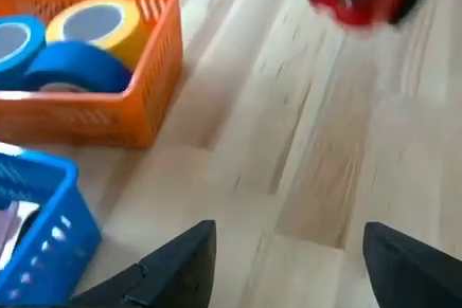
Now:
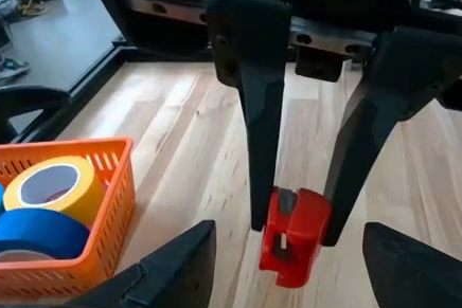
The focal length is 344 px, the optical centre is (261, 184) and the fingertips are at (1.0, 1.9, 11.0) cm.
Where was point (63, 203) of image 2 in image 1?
[106, 42]
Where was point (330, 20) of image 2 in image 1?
out of view
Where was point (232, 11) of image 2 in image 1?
out of view
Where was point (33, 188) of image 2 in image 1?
[75, 25]
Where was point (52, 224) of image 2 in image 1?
[95, 61]
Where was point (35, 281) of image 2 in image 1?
[80, 121]
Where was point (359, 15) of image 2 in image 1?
out of view
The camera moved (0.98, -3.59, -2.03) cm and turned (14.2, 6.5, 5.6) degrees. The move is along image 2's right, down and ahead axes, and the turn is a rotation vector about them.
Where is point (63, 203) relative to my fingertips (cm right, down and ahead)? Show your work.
Same point in image 1: (106, 42)
Lens distortion: small
Corrected for the turn = (106, 42) rotated by (-14.2, -6.5, -5.6) degrees = (59, 146)
Shift in y = 146 - 203 = -57 px
Pixels from centre = 146 - 184 = -38 px
Depth = (focal length * move down - pixels from centre * move ahead) / shift = (344 * (-3.59) - (-38) * (-2.03)) / (-57) = (-1234.96 - 77.14) / (-57) = -1312.1 / (-57) = 23.0 cm
Right of the camera ~ -13.4 cm
Down from the camera ~ 1.3 cm
From the fingertips = (right, down, depth) - fingertips = (-13.4, 1.3, 23.0) - (1.0, 1.9, 11.0) = (-14.4, -0.6, 12.0) cm
Between the fingers? no
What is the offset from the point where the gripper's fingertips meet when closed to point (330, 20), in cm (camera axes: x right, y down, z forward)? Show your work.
Same point in image 1: out of view, so can't triangulate
Depth ~ 13.8 cm
Right of the camera = (x - centre x) * depth / focal length = (330 - 261) * 13.8 / 344 = 2.8 cm
Down from the camera = (y - centre y) * depth / focal length = (20 - 184) * 13.8 / 344 = -6.6 cm
From the fingertips = (right, down, depth) - fingertips = (2.8, -6.6, 13.8) - (1.0, 1.9, 11.0) = (1.8, -8.5, 2.8) cm
Between the fingers? no
